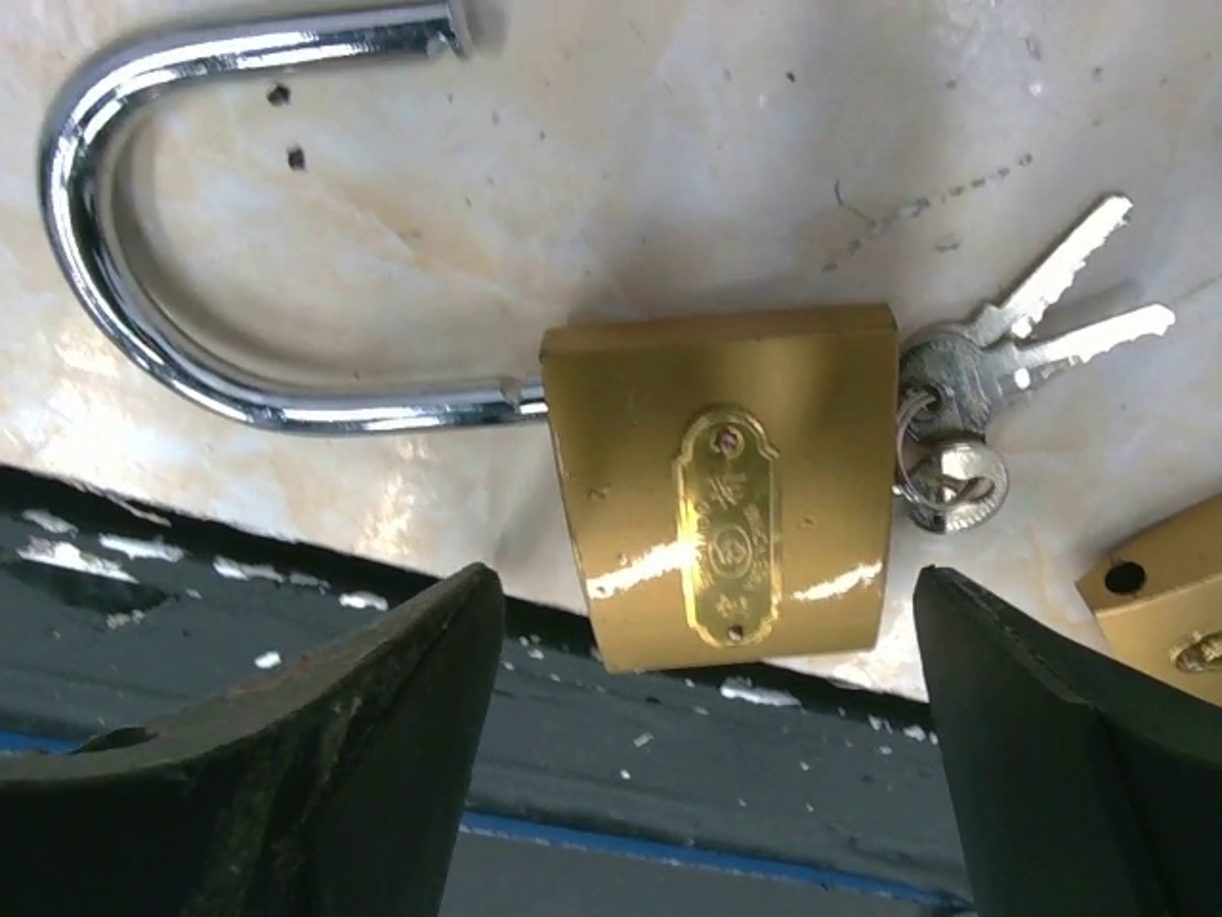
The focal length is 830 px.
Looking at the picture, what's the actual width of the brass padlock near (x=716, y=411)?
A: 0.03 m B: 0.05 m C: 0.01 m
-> B
